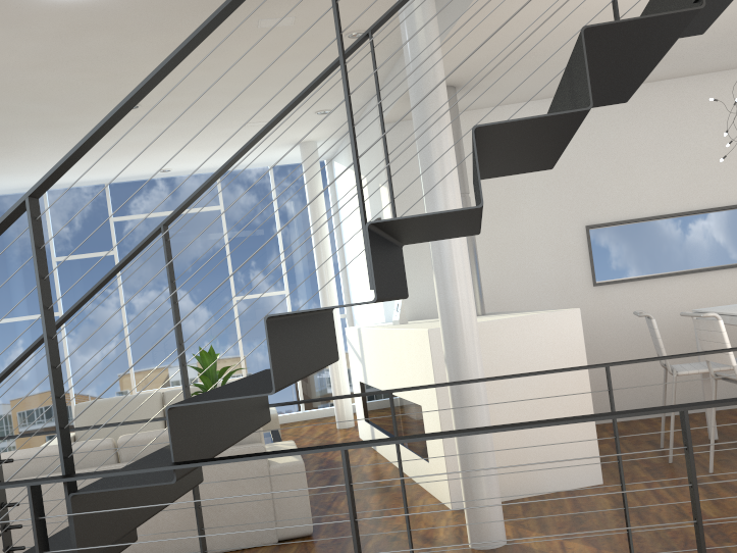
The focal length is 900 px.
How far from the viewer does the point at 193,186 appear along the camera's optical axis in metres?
8.43

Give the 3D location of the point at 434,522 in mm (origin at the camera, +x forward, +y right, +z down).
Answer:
(3948, 292, 1085)

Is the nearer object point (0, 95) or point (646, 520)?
point (646, 520)

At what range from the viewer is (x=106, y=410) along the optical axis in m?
6.49

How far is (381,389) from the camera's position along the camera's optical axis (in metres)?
5.60

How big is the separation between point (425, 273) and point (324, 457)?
143cm

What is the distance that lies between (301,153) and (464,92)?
2.34 meters

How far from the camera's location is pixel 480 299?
5.30 meters

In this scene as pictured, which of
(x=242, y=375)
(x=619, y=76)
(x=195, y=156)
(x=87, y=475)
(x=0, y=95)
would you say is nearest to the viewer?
(x=87, y=475)

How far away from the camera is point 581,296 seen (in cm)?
603

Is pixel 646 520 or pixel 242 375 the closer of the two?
pixel 646 520

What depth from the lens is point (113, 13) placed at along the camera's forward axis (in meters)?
4.01

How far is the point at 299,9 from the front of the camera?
428 cm

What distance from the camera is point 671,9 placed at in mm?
2100

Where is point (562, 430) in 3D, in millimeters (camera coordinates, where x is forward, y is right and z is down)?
(4248, 915, 725)

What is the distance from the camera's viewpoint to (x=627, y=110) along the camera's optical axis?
19.7 ft

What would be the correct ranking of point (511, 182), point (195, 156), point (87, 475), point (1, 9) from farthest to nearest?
1. point (195, 156)
2. point (511, 182)
3. point (1, 9)
4. point (87, 475)

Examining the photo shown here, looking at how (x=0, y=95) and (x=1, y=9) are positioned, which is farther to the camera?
(x=0, y=95)

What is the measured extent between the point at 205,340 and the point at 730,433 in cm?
485

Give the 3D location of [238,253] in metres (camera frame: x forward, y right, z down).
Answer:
(8.46, -1.22, -0.21)

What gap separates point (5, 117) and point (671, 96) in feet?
13.9

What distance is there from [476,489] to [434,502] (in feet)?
3.10

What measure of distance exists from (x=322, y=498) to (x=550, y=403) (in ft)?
4.48
